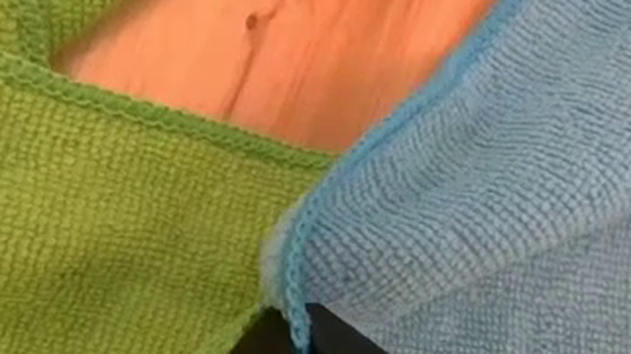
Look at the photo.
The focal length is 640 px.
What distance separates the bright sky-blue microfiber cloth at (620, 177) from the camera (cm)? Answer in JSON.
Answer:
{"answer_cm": 14.4}
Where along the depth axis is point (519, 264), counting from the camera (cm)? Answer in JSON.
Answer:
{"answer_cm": 14.9}
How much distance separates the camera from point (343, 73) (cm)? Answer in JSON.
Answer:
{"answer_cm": 15.0}
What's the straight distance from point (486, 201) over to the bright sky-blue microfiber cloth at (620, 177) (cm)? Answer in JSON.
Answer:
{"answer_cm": 3.2}
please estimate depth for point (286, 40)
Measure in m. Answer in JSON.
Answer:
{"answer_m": 0.145}
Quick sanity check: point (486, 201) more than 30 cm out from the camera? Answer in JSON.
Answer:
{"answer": false}
